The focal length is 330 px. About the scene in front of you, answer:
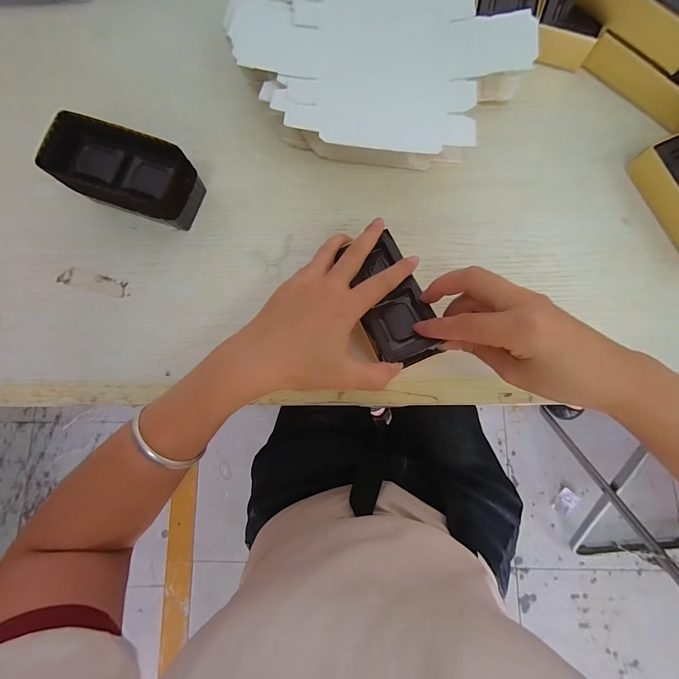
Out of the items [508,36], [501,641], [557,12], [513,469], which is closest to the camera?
[501,641]

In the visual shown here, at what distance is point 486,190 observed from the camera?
1.030 feet

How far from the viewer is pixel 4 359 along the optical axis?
31.0 cm

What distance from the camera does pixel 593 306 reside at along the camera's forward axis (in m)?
0.299

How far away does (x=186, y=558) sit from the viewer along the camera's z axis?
0.957m

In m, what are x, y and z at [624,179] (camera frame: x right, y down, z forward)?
(0.264, -0.148, 0.308)

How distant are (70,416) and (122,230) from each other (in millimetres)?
1021

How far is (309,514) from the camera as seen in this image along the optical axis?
1.259 ft

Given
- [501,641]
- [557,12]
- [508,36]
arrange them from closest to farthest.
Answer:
1. [501,641]
2. [508,36]
3. [557,12]

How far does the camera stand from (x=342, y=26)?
29.6cm

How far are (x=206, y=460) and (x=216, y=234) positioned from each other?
33.50 inches

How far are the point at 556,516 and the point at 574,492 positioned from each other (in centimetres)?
8.5

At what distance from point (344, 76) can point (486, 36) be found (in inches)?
4.84

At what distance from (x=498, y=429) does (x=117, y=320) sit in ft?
3.199

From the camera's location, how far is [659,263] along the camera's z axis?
0.296 meters

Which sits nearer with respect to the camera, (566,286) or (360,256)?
(360,256)

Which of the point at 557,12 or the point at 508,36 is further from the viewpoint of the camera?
the point at 557,12

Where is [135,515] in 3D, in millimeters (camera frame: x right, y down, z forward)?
(-144, 125, 235)

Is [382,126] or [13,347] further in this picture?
[13,347]

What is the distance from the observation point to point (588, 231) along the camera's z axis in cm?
30.1

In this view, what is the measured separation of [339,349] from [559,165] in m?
0.285

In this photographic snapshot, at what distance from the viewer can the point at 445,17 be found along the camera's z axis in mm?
290

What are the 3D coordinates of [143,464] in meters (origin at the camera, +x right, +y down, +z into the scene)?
(-0.139, 0.089, 0.236)
